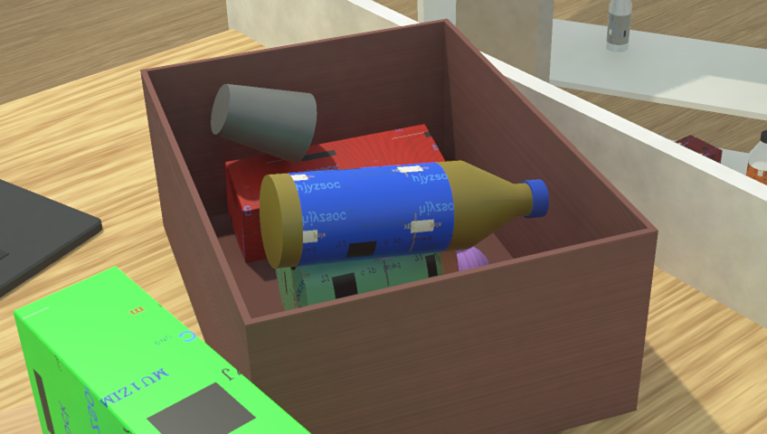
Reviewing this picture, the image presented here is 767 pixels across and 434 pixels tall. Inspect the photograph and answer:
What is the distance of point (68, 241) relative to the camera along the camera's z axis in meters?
1.140

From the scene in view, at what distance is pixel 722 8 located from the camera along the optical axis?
310.0cm

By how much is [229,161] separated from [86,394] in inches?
24.46

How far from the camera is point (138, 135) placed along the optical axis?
1.338 meters

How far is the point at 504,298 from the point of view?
828mm

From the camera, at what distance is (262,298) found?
41.97 inches

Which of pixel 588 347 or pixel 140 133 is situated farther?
pixel 140 133

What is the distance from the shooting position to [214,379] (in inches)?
21.54

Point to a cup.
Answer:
(266, 119)

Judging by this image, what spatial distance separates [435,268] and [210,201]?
317mm

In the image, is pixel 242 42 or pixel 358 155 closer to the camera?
pixel 358 155

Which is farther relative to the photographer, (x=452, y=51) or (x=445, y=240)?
(x=452, y=51)

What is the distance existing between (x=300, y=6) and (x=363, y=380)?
0.708 m

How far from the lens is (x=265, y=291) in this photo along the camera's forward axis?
1.075 meters

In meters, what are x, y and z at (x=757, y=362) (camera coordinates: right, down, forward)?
(0.309, 0.120, 0.986)

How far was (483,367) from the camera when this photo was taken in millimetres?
856

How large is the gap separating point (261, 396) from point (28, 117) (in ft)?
3.074

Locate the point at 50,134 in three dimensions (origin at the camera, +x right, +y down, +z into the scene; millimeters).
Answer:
(-376, -93, 1345)
